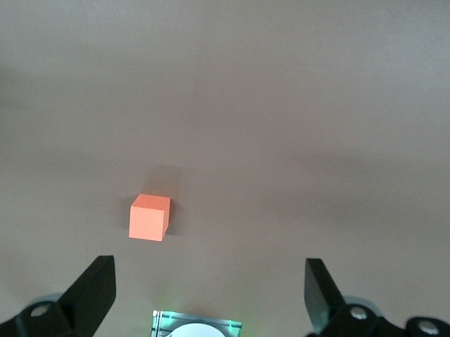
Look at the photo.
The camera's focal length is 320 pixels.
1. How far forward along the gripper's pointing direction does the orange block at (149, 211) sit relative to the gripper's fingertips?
402 mm
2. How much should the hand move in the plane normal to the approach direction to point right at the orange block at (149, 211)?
left: 135 mm, then down: 103 mm
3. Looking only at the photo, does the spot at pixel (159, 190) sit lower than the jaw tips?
no
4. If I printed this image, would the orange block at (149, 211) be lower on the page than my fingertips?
no
